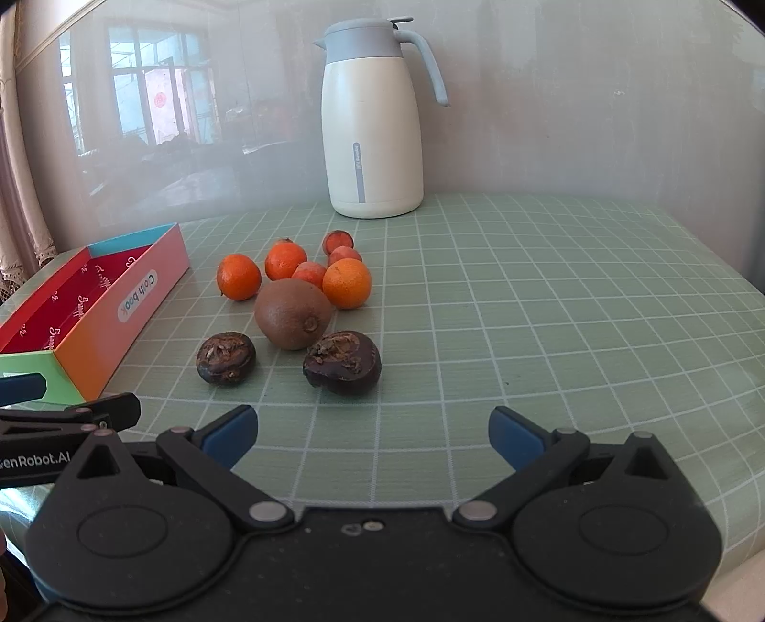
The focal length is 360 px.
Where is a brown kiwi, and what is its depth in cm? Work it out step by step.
Location: (293, 312)
Endpoints: (273, 343), (308, 282)
Size in the image = sqrt((308 - 273)^2 + (343 - 282)^2) = 70 px
Real size ≈ 4.7 cm
Distance = focal length * real size / size in the image = 360 * 4.7 / 70 = 24.2 cm
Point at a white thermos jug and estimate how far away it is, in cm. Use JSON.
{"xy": [370, 119], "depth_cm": 37.3}
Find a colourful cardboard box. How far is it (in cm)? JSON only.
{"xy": [72, 331], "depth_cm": 19.5}
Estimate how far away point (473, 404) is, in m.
0.196
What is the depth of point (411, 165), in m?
0.420
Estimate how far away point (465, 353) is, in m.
0.232
